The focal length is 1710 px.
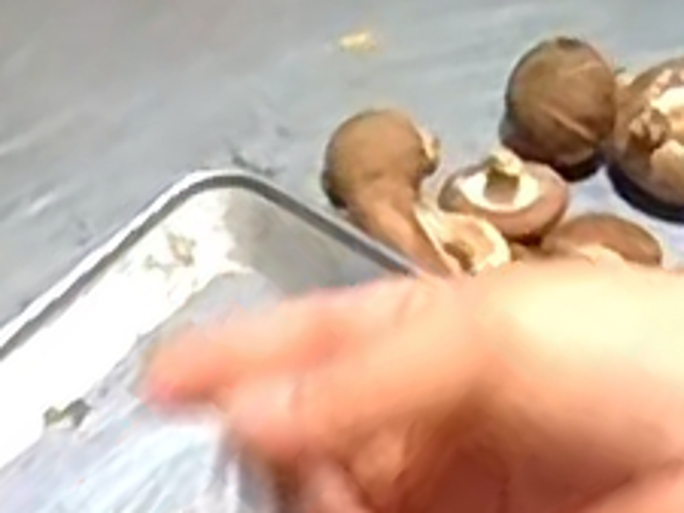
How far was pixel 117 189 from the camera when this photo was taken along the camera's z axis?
0.73 meters

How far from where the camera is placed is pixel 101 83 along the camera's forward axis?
78.0 centimetres

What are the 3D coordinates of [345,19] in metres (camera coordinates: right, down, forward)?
(0.001, -0.108, 0.778)

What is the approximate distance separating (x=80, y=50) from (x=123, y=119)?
0.05 m

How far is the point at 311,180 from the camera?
0.73 meters

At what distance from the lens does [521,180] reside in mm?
681

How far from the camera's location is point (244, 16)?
782mm

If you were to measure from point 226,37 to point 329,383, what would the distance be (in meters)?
0.48

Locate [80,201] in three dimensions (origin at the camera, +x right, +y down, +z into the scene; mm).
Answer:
(-107, -23, 728)

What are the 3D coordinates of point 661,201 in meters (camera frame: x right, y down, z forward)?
(0.131, -0.022, 0.696)

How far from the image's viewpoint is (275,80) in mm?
764

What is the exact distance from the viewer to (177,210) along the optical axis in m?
0.57

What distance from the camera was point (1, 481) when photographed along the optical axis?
524 mm

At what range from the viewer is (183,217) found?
0.57m
